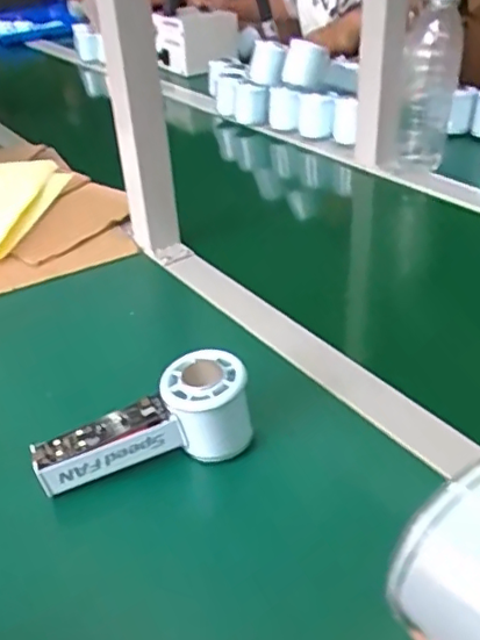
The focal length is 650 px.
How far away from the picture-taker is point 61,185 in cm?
84.3

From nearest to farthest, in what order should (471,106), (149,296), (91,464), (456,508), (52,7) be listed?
(456,508) → (91,464) → (149,296) → (471,106) → (52,7)

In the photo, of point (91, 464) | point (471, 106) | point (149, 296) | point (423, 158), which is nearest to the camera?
point (91, 464)

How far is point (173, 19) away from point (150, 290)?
0.810 meters

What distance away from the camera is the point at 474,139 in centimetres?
95.2

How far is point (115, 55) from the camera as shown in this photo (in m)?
0.607

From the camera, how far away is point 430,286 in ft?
3.332

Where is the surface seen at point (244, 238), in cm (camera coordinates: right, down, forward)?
(0.8, -14.2, 113.2)

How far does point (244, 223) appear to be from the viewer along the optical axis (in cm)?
112.6

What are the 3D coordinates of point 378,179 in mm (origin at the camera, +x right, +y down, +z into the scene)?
(185, -189, 882)

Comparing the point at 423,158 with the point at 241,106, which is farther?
the point at 241,106

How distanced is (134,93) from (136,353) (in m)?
0.314

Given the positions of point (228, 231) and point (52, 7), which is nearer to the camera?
point (228, 231)

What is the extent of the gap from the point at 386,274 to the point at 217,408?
635 millimetres

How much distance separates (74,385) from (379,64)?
544 millimetres

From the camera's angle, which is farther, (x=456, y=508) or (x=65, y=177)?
(x=65, y=177)

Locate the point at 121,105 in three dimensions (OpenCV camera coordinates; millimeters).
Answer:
(-121, -218, 656)

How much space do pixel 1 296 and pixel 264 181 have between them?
1.844 feet

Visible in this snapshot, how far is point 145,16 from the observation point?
63.2 cm

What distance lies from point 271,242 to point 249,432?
0.713 m

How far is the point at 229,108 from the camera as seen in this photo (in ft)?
3.542

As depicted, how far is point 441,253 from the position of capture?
0.966 m

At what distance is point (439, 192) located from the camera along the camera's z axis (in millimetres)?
789
